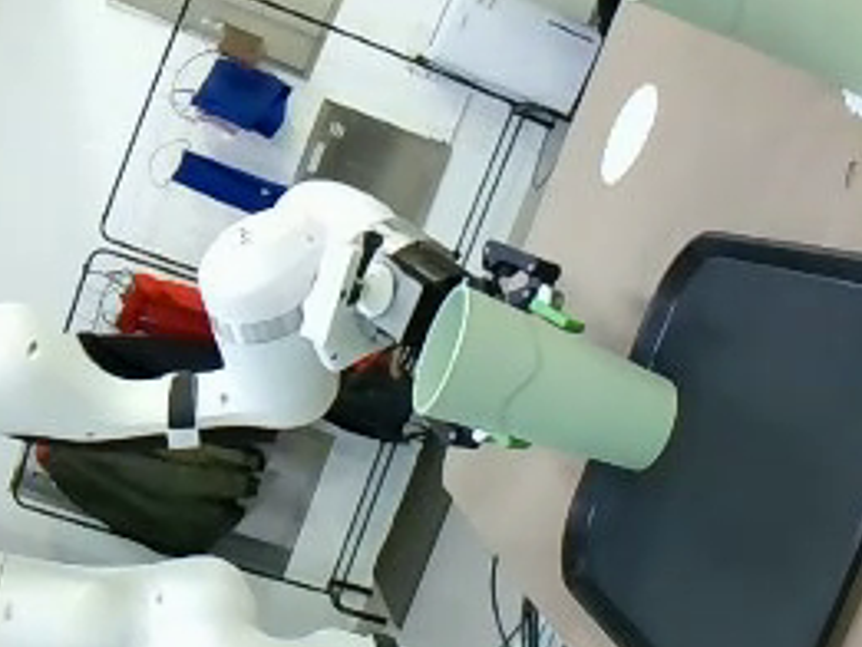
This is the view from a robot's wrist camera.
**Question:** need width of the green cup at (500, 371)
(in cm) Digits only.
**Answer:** 7.2

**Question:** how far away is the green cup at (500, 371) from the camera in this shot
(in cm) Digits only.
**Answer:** 72.2

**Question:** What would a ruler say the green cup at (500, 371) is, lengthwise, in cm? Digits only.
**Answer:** 16.7

